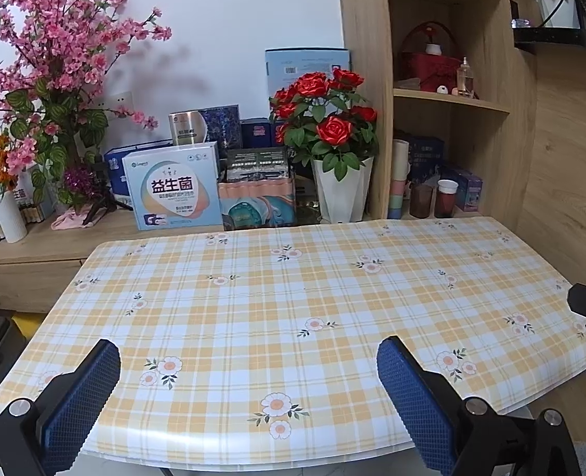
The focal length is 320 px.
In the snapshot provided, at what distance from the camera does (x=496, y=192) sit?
88.4 centimetres

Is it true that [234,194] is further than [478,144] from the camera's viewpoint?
No

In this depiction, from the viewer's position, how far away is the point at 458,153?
1.07 m

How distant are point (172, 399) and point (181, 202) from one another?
2.037 feet

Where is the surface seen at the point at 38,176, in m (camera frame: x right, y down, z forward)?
(-0.905, -0.237, 0.873)

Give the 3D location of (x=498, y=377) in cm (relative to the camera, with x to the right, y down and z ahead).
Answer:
(32.8, 20.6, 38.8)

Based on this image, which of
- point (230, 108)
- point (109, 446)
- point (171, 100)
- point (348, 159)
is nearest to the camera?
point (109, 446)

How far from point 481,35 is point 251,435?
3.909ft

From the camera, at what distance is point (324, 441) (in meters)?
0.33

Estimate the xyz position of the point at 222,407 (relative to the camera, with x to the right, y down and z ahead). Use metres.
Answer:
(-0.087, 0.222, 0.369)

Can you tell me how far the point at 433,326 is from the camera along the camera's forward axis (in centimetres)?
50.0

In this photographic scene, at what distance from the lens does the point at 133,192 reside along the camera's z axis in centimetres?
84.7

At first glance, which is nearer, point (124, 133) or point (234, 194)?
point (234, 194)

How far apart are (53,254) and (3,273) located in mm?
291

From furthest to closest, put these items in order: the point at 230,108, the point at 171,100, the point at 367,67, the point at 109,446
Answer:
the point at 171,100
the point at 230,108
the point at 367,67
the point at 109,446

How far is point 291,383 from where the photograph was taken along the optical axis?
409 mm

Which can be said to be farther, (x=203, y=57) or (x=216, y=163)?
(x=203, y=57)

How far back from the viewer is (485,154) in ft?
2.97

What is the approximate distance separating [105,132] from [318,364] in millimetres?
1103

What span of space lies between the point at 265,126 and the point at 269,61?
0.21m

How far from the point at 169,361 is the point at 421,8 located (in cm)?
128.7

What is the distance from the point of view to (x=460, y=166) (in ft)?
3.50

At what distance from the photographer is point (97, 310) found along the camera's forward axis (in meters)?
0.53
